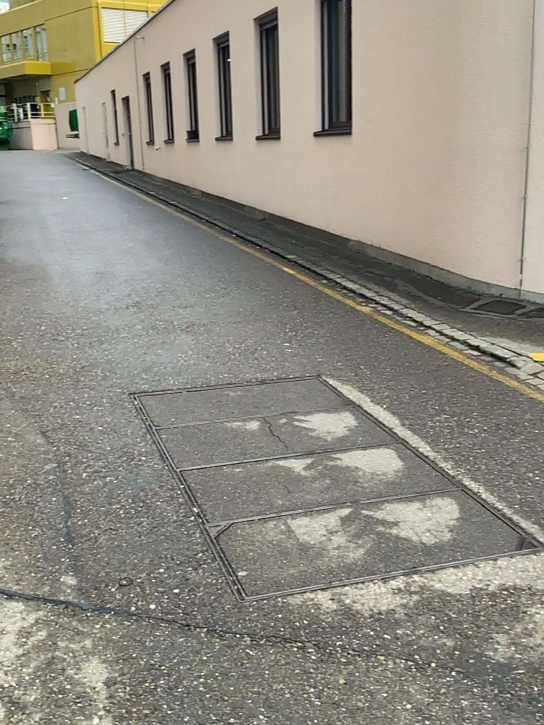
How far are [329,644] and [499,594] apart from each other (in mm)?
661

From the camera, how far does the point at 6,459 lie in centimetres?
382

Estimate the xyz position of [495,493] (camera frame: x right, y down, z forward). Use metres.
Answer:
(0.96, 0.56, 3.56)

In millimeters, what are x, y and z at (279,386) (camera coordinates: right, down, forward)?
(47, 143, 4908)

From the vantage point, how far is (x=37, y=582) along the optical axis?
2827 millimetres

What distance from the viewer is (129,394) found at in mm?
4756

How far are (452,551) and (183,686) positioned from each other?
1215mm

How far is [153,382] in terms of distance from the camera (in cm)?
495

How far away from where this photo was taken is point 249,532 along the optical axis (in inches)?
126

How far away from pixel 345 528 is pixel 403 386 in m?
1.83

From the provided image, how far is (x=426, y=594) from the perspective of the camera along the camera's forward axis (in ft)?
9.21

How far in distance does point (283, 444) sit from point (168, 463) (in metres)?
0.60

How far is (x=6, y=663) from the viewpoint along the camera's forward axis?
239 centimetres

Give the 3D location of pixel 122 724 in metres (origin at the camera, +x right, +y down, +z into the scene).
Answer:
(-0.39, 0.94, 2.16)

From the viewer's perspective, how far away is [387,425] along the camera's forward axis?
4333mm

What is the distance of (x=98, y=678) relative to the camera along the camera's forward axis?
7.66 ft
